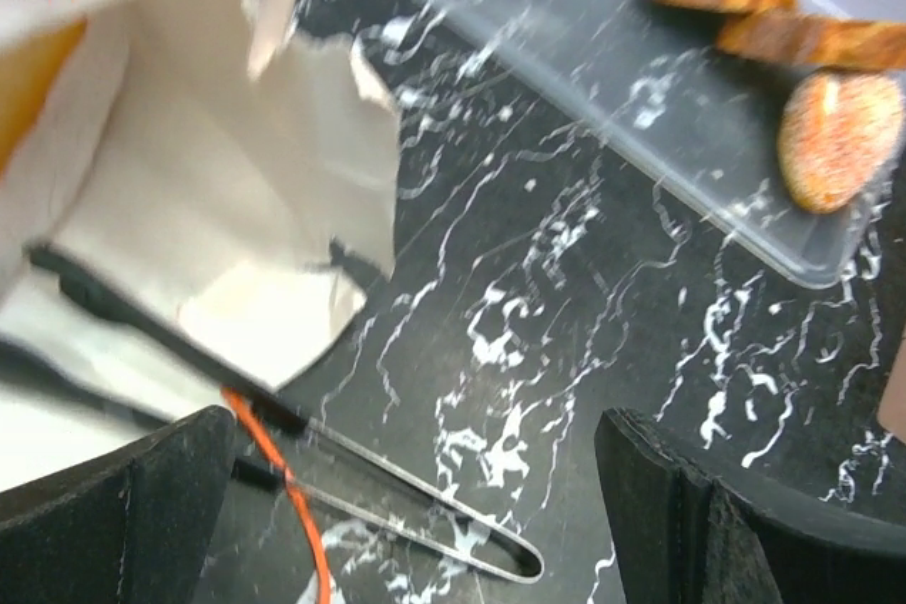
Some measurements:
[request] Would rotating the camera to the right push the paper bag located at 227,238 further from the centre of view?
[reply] yes
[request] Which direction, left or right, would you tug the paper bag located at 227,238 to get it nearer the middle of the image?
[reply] right
